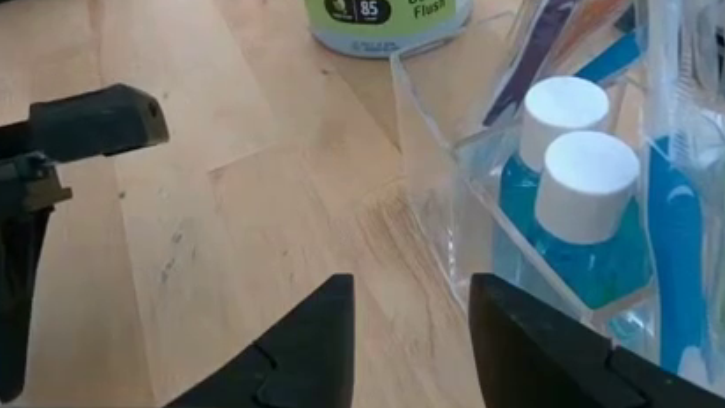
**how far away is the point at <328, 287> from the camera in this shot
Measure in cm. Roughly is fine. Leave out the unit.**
10

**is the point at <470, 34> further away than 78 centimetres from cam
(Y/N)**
N

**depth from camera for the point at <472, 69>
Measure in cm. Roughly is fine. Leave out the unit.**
33

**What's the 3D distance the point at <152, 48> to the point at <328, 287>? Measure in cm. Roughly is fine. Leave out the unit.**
35

